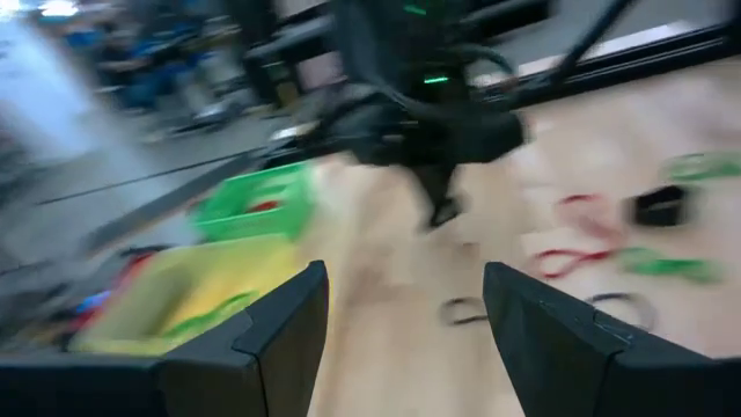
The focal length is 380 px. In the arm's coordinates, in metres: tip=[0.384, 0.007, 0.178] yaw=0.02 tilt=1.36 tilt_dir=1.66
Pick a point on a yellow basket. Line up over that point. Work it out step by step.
Yellow basket: pixel (193, 277)
Going straight down, the gripper lands: below the image
Gap right in the image: about -0.292 m
Gap up in the image: about 0.254 m
Image right, in the arm's axes = (cos(yaw), sin(yaw)) = (cos(0.02), sin(0.02)) = (1.000, 0.020)
Image up, in the arm's axes = (-sin(yaw), cos(yaw)) = (-0.020, 1.000)
Move = gap right * image right + gap up * image up = -0.292 * (1.000, 0.020) + 0.254 * (-0.020, 1.000) = (-0.297, 0.248) m
New position = tip + move = (0.384, 0.007) + (-0.297, 0.248) = (0.087, 0.255) m
Length of the move = sqrt((-0.297)^2 + 0.248^2) = 0.387 m
Lined up before the move (within 0.02 m)? 0.387 >= 0.02, so no
